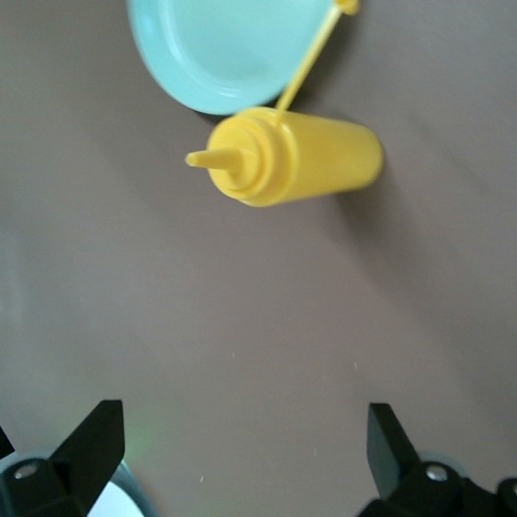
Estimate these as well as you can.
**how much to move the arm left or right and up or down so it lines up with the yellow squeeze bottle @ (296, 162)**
Right: 20 millimetres and up: 101 millimetres

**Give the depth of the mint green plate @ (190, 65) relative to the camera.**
363 millimetres

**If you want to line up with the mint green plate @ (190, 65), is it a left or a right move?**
Left

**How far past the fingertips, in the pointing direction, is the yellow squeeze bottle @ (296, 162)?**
43 millimetres

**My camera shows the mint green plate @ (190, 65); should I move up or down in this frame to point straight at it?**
Up

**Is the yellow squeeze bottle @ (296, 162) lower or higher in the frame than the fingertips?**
Higher

